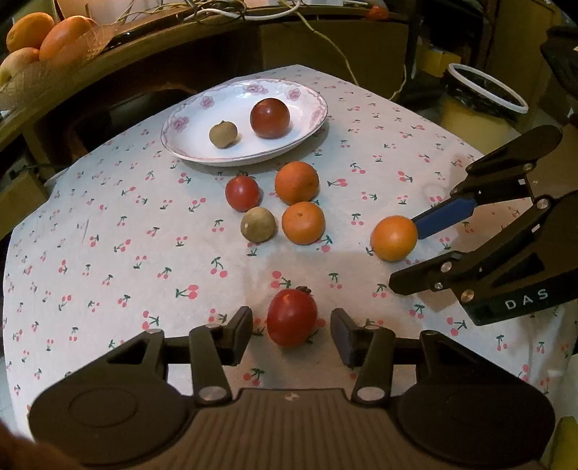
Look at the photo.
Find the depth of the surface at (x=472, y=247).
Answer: Looks like 19.0 cm.
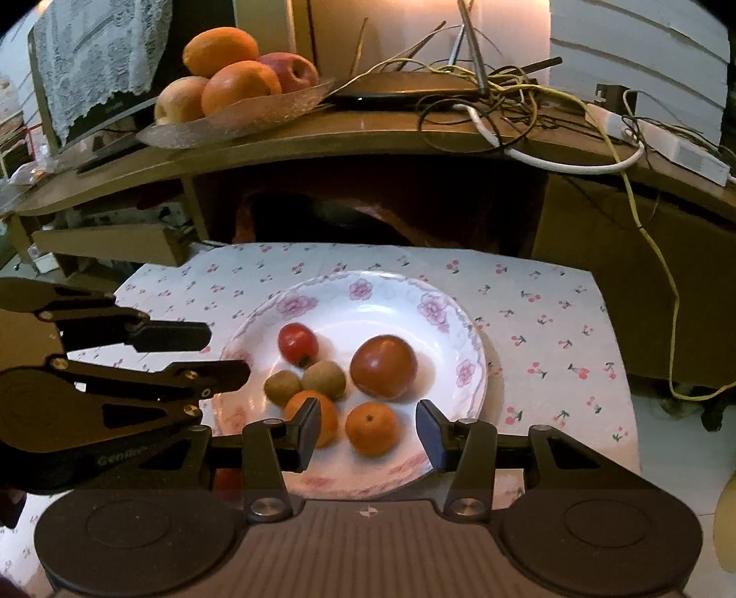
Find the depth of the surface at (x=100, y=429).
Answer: Looks like 7.8 cm.
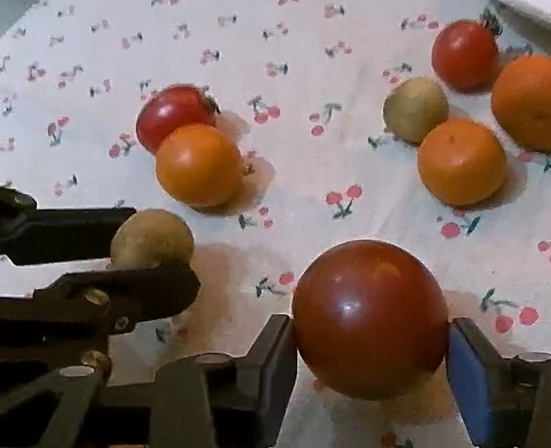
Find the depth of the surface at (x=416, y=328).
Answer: Looks like 13.1 cm.
